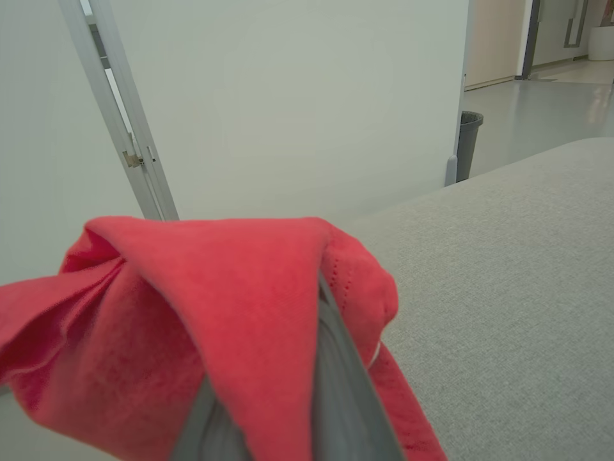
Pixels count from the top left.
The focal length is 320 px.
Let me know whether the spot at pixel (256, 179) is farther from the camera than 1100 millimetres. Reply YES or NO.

NO

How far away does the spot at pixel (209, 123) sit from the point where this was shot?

708 millimetres

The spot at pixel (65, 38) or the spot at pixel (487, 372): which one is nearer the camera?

The spot at pixel (487, 372)

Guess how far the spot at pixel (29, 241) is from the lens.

604 millimetres

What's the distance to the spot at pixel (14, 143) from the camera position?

533 millimetres

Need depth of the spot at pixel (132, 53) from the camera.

580 millimetres

